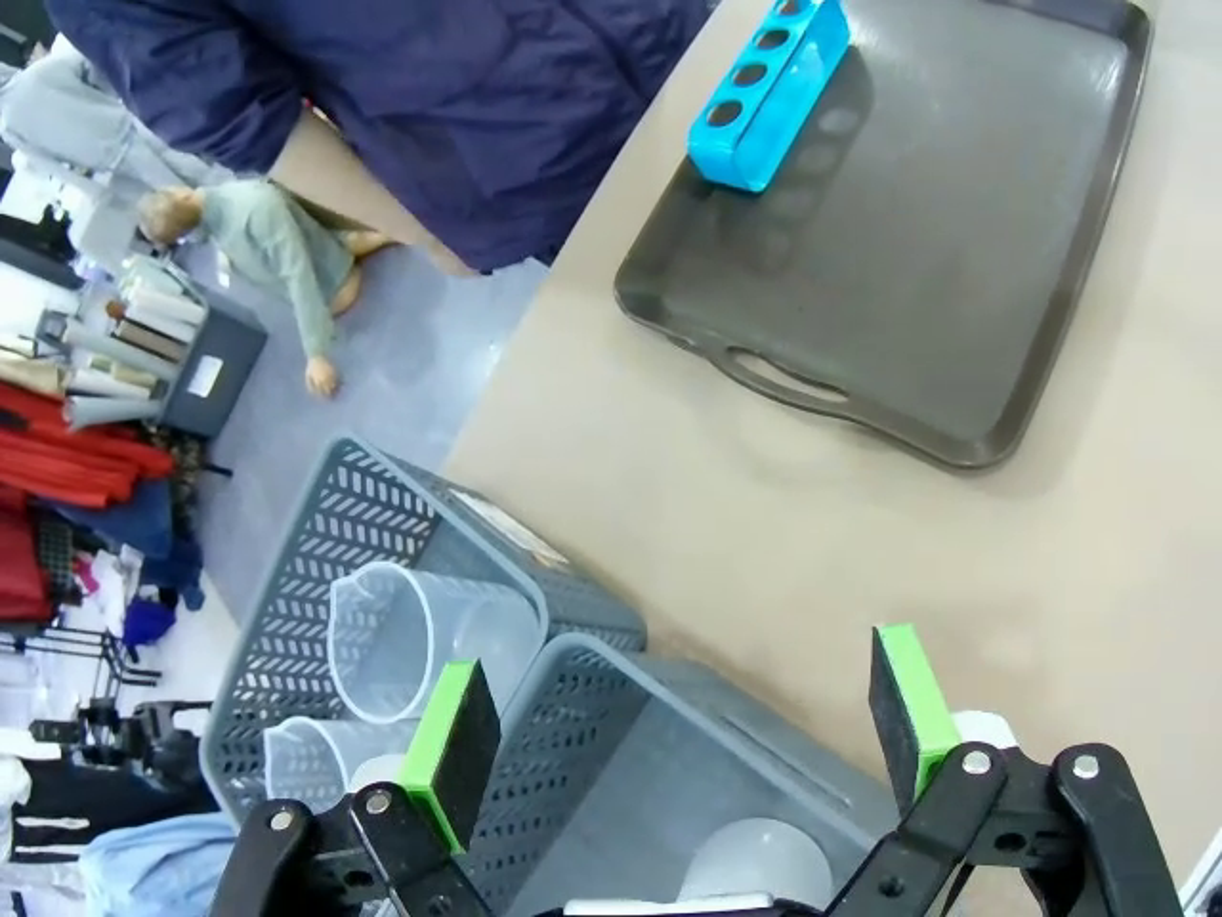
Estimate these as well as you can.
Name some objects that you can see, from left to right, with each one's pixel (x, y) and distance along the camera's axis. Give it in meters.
- red cloth: [39, 453], 1.810 m
- light blue cloth: [170, 868], 1.264 m
- dark gray storage bin: [220, 360], 2.424 m
- light blue cloth: [266, 235], 1.916 m
- gray plastic basket: [363, 505], 0.470 m
- gray plastic basket: [613, 768], 0.413 m
- blue test tube rack: [743, 134], 0.416 m
- white plastic bowl: [753, 854], 0.322 m
- dark gray tray: [913, 270], 0.393 m

